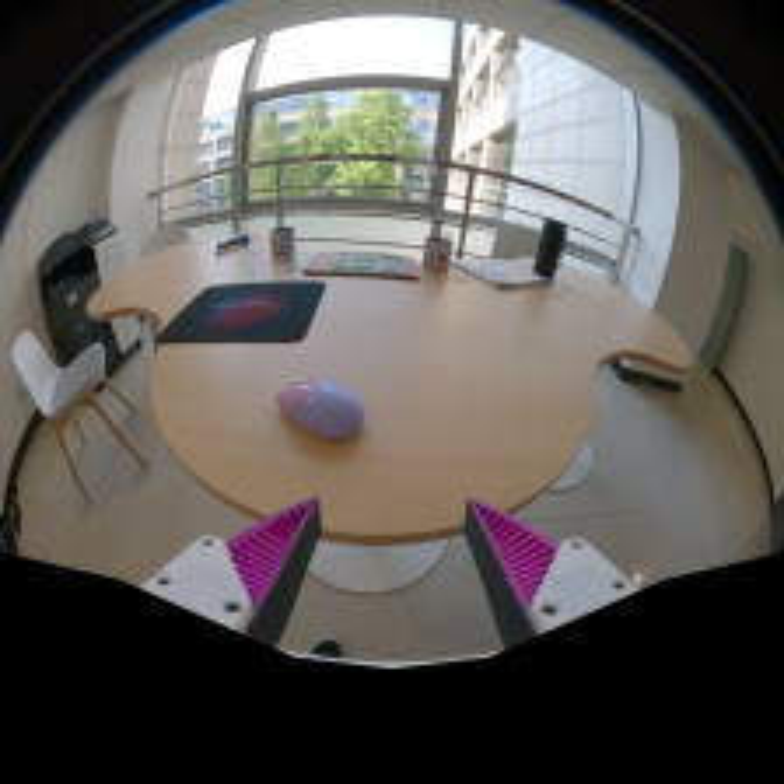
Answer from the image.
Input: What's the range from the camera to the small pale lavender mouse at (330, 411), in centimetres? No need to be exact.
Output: 30 cm.
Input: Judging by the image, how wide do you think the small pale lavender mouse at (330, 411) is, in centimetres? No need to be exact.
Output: 6 cm
